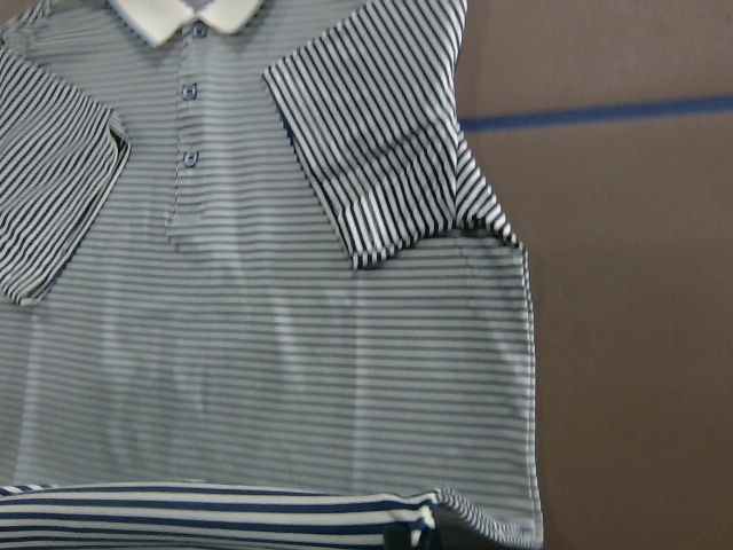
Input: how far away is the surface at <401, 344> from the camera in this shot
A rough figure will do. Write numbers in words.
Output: fourteen inches
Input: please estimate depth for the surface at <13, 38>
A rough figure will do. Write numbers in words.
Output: twenty inches
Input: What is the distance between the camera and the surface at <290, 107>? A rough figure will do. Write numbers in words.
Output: sixteen inches
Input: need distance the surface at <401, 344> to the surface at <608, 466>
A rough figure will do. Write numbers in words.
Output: five inches
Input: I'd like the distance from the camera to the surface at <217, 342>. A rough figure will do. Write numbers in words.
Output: fifteen inches
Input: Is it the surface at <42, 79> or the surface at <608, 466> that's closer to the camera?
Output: the surface at <608, 466>
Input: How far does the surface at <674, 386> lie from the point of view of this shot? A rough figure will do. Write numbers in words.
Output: twelve inches
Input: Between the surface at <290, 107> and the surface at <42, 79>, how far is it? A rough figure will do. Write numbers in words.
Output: ten inches
